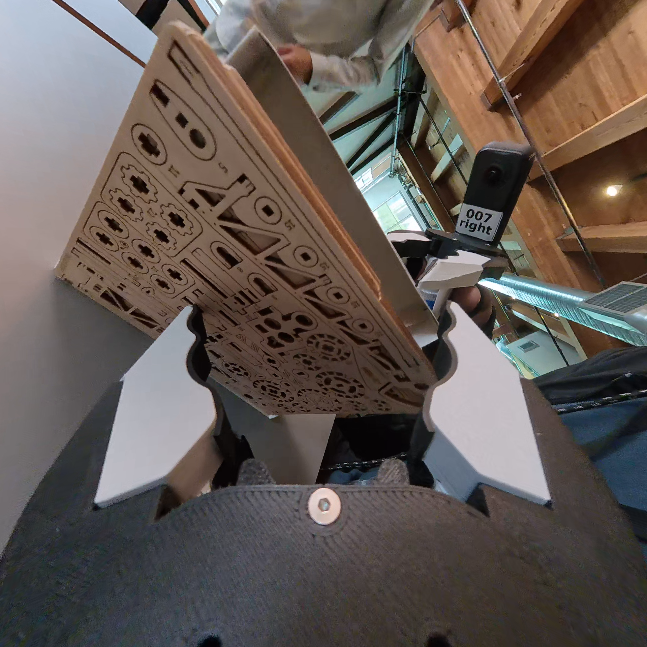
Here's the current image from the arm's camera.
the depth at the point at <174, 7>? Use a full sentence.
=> The distance between the lens and the point at <174, 7> is 2.29 meters.
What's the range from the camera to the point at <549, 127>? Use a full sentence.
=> Seen from the camera, the point at <549, 127> lies at a depth of 3.53 meters.
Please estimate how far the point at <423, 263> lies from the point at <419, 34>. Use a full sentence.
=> The point at <423, 263> and the point at <419, 34> are 5.75 meters apart.
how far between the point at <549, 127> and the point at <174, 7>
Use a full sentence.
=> The straight-line distance between the point at <549, 127> and the point at <174, 7> is 4.38 meters.
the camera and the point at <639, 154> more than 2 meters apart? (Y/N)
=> Y
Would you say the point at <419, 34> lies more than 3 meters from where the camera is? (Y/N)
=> Y
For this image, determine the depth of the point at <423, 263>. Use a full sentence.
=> The z-distance from the camera to the point at <423, 263> is 0.26 meters.
